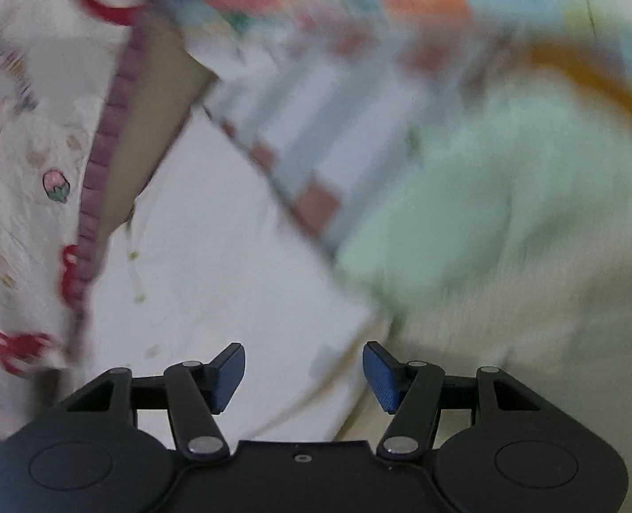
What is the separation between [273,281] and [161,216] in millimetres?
312

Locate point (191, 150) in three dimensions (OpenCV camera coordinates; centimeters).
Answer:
(-20.0, -17.3, 48.5)

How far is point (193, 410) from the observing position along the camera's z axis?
0.065 meters

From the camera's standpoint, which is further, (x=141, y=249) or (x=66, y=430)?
(x=141, y=249)

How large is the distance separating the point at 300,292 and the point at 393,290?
78 mm

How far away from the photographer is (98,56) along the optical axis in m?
0.394

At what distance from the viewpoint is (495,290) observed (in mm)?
152

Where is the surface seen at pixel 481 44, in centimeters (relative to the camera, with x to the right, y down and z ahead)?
(13.5, -17.2, 19.9)

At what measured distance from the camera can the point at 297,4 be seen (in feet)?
1.270

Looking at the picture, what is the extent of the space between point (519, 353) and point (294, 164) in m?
0.242

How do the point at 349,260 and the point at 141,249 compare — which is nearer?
the point at 349,260

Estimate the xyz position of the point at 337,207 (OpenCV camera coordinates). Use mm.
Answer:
(16, -37, 247)

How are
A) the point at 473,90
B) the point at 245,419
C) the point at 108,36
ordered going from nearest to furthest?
1. the point at 473,90
2. the point at 245,419
3. the point at 108,36

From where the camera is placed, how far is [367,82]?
269mm

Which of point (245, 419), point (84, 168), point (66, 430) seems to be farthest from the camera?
point (84, 168)

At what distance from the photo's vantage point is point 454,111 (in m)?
0.202

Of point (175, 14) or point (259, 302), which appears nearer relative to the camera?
point (259, 302)

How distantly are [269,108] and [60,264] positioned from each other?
0.613m

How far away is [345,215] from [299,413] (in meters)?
0.145

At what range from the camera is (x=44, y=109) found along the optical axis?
0.404m

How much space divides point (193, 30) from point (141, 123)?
0.204 m

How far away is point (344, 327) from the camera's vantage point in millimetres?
206

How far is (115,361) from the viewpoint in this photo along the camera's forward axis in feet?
1.538
